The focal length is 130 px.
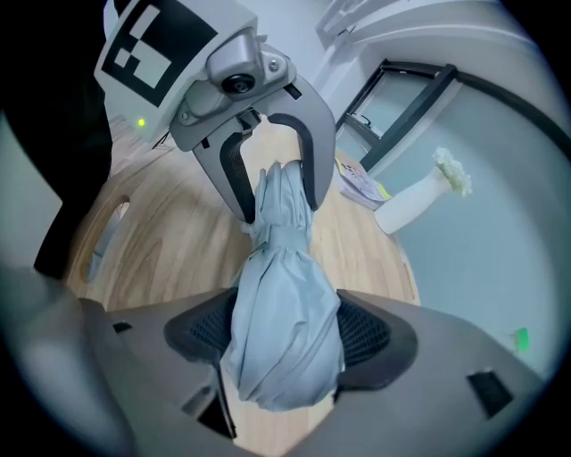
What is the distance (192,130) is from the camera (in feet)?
0.260

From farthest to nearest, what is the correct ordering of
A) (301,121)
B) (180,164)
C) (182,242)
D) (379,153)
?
(379,153), (180,164), (182,242), (301,121)

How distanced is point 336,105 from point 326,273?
1956 mm

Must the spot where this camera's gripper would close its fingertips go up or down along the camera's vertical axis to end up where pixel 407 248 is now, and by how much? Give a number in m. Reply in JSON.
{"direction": "down", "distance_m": 0.076}

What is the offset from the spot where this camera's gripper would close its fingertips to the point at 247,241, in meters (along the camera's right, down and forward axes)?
(-0.044, -0.034, 0.066)

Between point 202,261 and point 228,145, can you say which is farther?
point 202,261

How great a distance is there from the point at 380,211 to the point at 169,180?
54.6cm

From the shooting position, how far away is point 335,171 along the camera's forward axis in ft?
1.305

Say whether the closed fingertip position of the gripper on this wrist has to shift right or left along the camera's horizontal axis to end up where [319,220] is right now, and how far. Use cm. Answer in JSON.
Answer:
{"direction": "right", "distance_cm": 7.4}

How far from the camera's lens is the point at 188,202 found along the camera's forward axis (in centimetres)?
16.1

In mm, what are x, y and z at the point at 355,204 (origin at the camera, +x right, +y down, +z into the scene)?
(212, -68, 384)

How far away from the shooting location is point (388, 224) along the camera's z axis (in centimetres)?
37.4

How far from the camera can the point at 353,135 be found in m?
1.212

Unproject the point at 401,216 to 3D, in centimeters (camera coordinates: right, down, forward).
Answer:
(35.1, -3.2, 34.0)

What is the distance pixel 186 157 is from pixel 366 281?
418 mm

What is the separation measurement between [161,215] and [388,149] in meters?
1.297

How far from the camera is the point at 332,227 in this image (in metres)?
0.274

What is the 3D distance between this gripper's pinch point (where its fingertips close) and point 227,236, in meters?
0.099

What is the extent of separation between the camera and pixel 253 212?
0.143 meters

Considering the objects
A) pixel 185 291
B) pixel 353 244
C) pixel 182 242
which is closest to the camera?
pixel 185 291

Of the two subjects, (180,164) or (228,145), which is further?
(180,164)

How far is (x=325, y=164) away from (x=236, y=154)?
8.1 centimetres

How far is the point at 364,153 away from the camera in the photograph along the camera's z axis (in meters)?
1.055

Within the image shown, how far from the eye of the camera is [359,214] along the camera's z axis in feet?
1.199

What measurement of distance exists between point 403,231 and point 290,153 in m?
0.816

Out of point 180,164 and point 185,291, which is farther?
point 180,164

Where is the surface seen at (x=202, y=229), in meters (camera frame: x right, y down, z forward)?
(-0.104, 0.004, 0.153)
